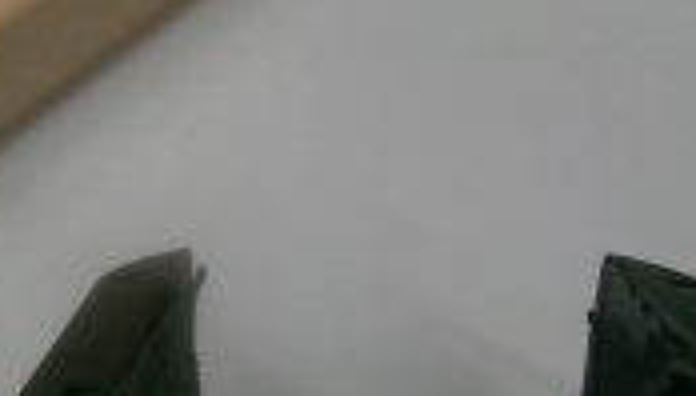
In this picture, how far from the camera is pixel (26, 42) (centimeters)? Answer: 17.3 centimeters.
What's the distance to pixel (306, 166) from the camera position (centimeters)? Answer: 18.8 centimeters.
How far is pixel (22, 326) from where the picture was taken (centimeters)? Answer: 15.4 centimeters.
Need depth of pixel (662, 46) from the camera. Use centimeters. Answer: 22.8 centimeters.
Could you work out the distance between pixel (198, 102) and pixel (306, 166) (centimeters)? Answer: 3.1 centimeters.
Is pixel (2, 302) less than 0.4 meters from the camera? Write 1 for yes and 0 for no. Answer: 1
